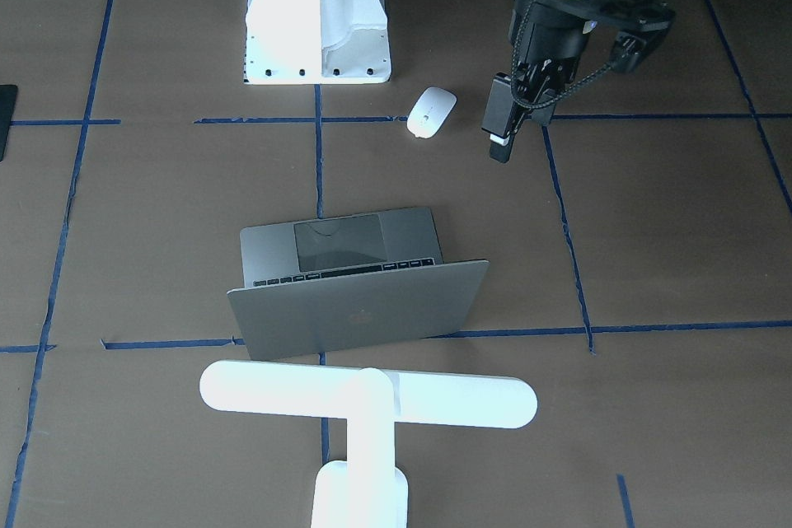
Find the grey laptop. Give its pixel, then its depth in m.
(322, 286), 0.652 m
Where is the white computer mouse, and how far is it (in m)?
(431, 109), 0.986 m
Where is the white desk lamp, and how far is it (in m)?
(359, 509), 0.422 m
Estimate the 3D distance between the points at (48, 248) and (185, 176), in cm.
23.5
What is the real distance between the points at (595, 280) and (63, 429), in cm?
80.6
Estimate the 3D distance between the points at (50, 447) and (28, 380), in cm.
10.3
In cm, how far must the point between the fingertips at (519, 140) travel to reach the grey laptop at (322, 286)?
27.4
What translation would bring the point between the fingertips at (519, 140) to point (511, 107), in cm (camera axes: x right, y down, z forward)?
-3.6, -0.8, -10.1
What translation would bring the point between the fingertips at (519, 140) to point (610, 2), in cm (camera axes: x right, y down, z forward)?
3.7, -8.5, -14.5
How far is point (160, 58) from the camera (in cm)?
103.8
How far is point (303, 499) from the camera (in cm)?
74.6
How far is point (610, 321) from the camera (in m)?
0.866
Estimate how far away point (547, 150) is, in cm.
100.0
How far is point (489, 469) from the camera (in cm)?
77.3
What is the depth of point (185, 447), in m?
0.765
